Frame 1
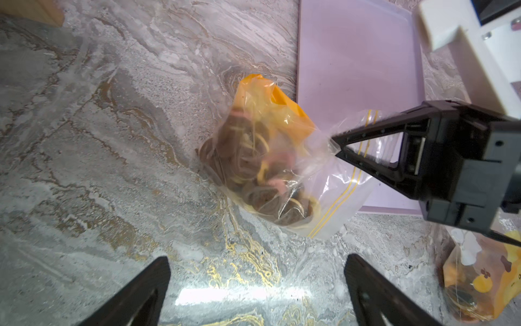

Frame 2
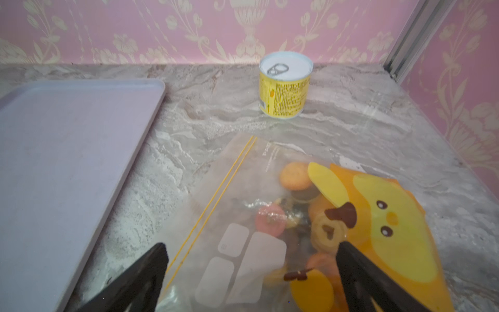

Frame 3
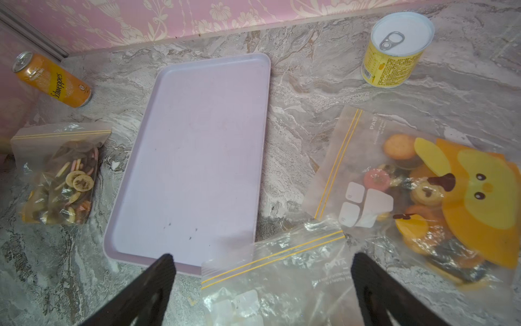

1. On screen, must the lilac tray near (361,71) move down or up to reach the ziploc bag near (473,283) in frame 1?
Down
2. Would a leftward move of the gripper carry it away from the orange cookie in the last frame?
Yes
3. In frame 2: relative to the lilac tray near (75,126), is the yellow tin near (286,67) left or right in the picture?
Right
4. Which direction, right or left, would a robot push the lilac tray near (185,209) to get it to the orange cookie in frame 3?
Right
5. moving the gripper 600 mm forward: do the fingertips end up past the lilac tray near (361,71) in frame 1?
Yes
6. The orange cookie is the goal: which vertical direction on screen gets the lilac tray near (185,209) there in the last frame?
Up
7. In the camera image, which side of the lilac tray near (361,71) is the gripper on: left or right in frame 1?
Left
